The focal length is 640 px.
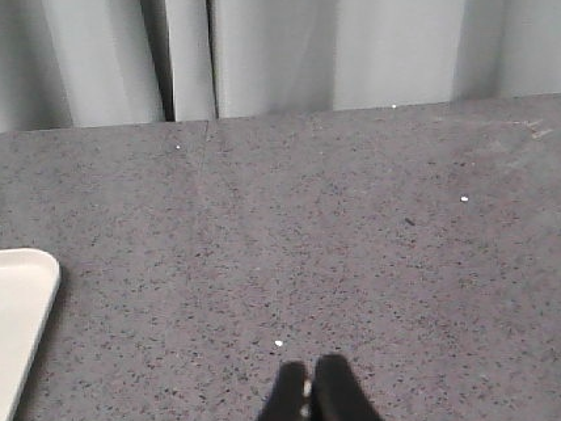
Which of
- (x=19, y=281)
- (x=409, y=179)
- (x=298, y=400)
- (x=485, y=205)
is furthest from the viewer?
(x=409, y=179)

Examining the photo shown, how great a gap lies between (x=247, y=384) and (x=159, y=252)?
146mm

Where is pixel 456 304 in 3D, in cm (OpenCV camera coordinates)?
(11.6, 6.2, 42.0)

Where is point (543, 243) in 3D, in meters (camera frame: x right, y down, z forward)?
(0.191, 0.024, 0.463)

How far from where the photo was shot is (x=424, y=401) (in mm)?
360

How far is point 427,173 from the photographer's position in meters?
0.55

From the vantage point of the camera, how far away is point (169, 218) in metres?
0.52

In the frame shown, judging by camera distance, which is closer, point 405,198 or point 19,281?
point 19,281

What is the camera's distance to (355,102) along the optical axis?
0.69 meters

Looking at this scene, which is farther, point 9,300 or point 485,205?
point 485,205

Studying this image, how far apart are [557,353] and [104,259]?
1.041 feet

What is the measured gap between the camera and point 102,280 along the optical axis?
46.4 centimetres

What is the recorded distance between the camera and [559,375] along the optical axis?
0.37m

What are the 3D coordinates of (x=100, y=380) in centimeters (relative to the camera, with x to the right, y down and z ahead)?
(-10.8, 10.2, 39.0)

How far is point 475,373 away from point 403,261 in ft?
0.35

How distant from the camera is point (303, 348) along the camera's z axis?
39.9 cm

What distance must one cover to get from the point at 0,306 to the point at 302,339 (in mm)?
206

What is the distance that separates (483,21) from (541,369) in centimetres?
37.4

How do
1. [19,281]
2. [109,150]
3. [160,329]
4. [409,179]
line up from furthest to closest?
[109,150], [409,179], [19,281], [160,329]

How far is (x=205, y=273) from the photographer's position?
463mm

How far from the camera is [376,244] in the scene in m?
0.47

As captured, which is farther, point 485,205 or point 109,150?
point 109,150

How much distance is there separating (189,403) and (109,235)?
181mm
